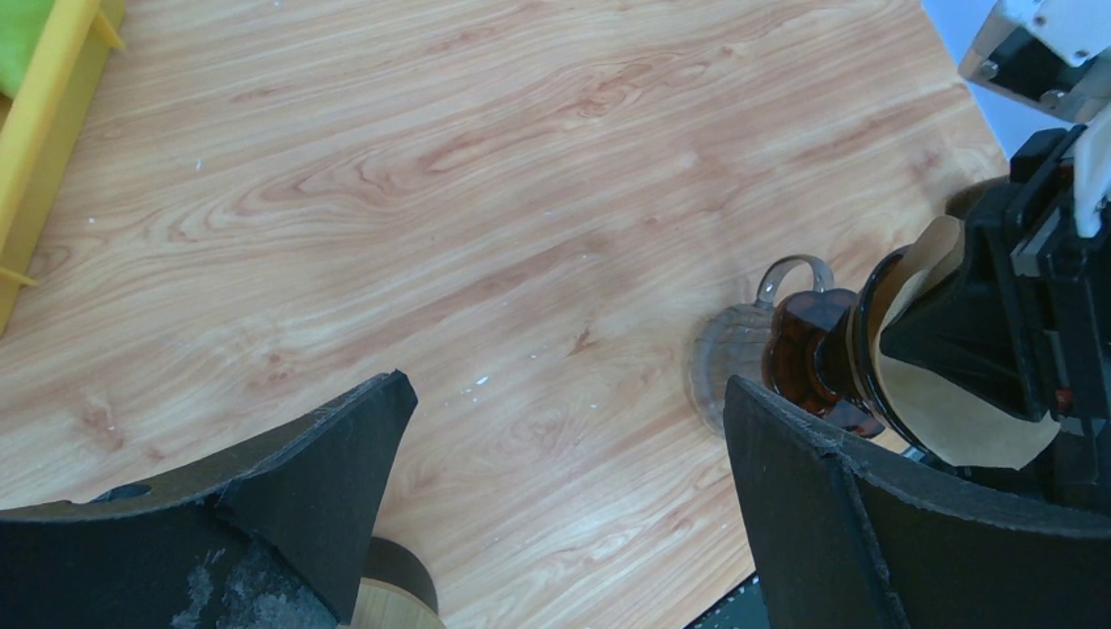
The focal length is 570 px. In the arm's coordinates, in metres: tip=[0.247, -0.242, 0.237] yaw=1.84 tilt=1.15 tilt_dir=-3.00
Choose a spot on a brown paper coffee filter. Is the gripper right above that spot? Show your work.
Brown paper coffee filter: pixel (970, 433)
Going straight down, the gripper lands at: (462, 429)
Gap right in the picture ≈ 0.194 m
Gap up in the picture ≈ -0.006 m
Picture right, in the arm's axes = (cos(yaw), sin(yaw)) = (cos(1.84), sin(1.84)) = (-0.266, 0.964)
Picture up, in the arm's axes = (-sin(yaw), cos(yaw)) = (-0.964, -0.266)
Move = gap right · picture right + gap up · picture up = 0.194 · (-0.266, 0.964) + (-0.006) · (-0.964, -0.266) = (-0.046, 0.189) m
Goal = tip + move = (0.247, -0.242) + (-0.046, 0.189) = (0.201, -0.053) m
Length of the move = √((-0.046)² + 0.189²) = 0.195 m
Lined up (within 0.02 m)? 0.195 ≥ 0.02, so no
